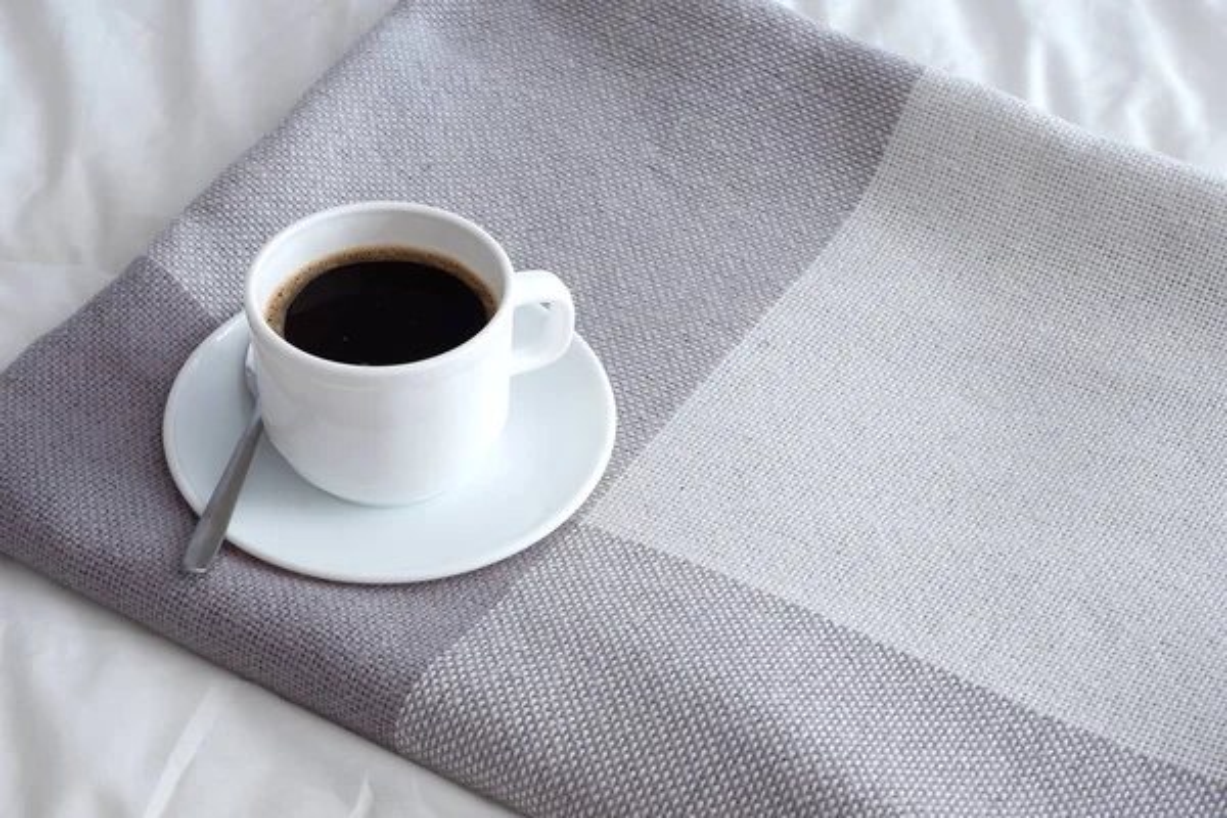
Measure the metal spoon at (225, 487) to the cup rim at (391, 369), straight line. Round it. As the crow flies, the metal spoon at (225, 487) to the cup rim at (391, 369) is 8 centimeters.
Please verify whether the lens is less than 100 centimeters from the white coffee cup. Yes
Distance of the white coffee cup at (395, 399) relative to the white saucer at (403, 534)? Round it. The straight-line distance between the white saucer at (403, 534) and the white coffee cup at (395, 399) is 6 centimeters.
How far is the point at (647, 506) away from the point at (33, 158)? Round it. Taking depth into account, the point at (647, 506) and the point at (33, 158) are 31 centimeters apart.
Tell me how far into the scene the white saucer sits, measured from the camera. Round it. The distance between the camera and the white saucer comes out to 79 centimeters.
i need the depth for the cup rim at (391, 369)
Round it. The estimated depth of the cup rim at (391, 369) from the camera is 74 centimeters.
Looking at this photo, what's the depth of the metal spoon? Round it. By my estimate, the metal spoon is 78 centimeters from the camera.
